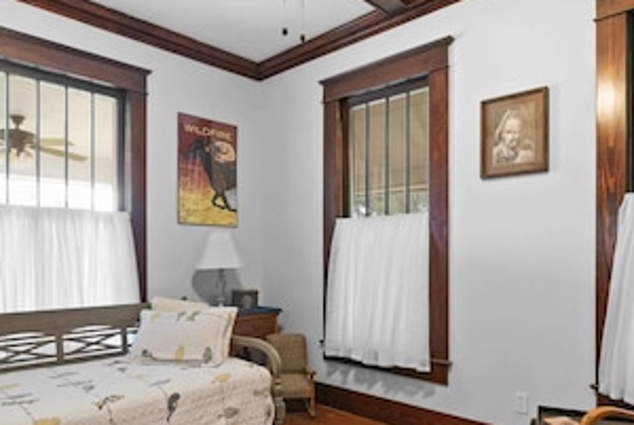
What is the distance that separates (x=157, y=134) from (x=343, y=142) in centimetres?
142

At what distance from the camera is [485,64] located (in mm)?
3209

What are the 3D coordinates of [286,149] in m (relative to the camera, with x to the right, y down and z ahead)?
(-0.28, -0.53, 4.42)

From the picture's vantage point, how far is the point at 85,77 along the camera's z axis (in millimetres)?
3509

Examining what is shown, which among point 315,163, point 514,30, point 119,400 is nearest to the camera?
point 119,400

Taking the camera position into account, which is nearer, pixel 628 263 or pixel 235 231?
pixel 628 263

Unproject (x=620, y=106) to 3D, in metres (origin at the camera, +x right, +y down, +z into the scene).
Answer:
(1.50, -0.52, 2.68)

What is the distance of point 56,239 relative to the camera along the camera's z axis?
3266 millimetres

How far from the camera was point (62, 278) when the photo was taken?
10.7 feet

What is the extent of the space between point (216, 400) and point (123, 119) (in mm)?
2191

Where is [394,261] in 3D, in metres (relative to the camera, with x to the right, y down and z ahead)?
(0.51, 0.34, 3.56)

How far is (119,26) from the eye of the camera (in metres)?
3.65

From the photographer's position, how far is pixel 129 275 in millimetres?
3559

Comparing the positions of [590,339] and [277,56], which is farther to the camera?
[277,56]

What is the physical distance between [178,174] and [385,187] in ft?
5.25

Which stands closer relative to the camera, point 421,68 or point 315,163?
point 421,68

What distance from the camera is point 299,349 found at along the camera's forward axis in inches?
154

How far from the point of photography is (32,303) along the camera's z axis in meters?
3.12

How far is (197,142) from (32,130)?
3.99 ft

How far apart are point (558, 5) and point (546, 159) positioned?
84 cm

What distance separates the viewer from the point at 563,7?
115 inches

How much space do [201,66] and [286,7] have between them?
39.0 inches

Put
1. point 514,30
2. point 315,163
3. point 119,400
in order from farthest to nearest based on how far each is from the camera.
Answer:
point 315,163 > point 514,30 > point 119,400
